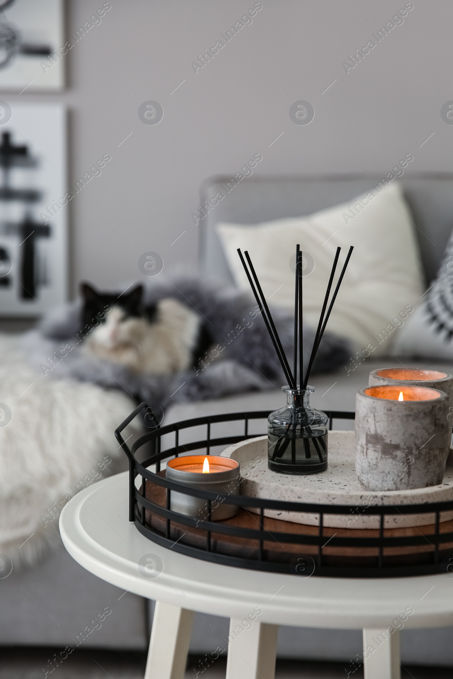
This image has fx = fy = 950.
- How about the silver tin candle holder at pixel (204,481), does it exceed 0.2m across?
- no
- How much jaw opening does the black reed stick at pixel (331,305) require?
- 0.003m
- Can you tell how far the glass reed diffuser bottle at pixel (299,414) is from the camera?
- 1.076m
